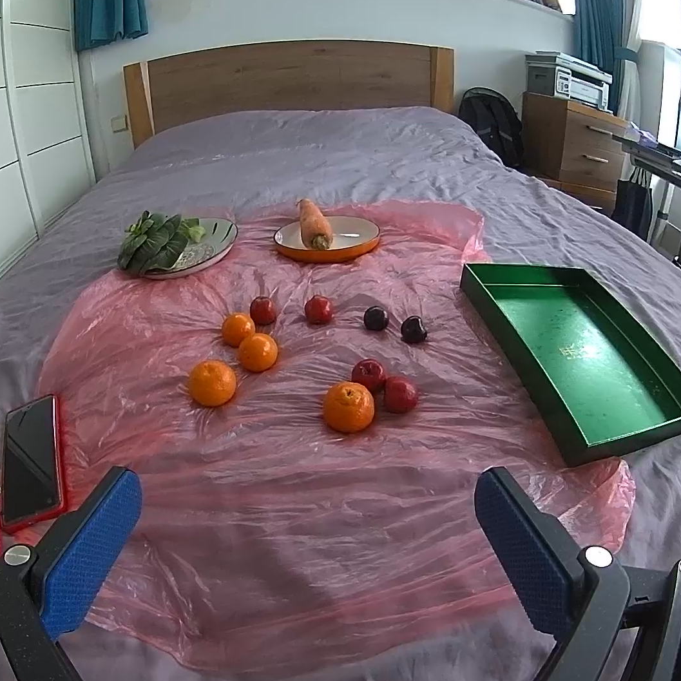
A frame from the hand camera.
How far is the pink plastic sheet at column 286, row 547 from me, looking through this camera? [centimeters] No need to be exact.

The camera is 25 cm from the pink plastic sheet at column 286, row 547.

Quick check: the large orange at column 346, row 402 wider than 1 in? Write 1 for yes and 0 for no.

1

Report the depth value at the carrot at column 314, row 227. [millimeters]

575 mm, roughly.

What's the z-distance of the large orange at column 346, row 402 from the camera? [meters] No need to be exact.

0.33 m or so.

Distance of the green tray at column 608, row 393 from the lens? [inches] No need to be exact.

Around 13 in.

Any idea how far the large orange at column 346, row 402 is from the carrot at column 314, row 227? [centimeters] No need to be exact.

34 cm

